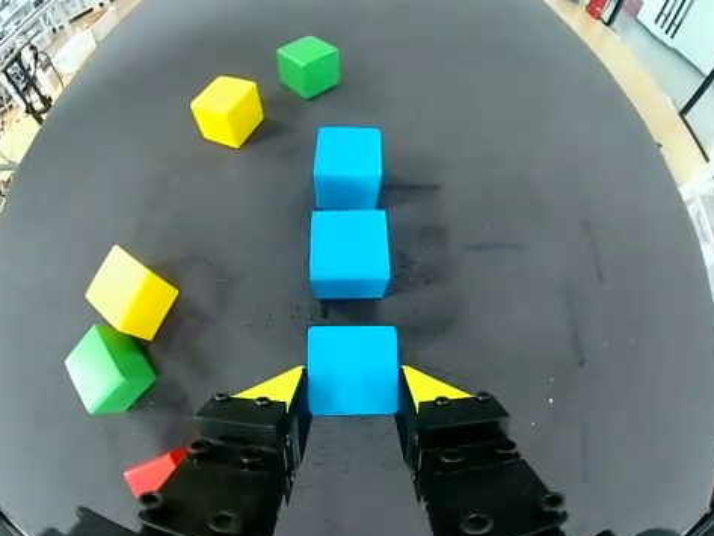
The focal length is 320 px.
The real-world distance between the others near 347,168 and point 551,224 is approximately 12.2 cm.
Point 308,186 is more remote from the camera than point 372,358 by 6.1 cm.
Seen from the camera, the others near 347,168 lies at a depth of 13.3 cm.
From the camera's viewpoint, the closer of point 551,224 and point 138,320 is point 138,320.
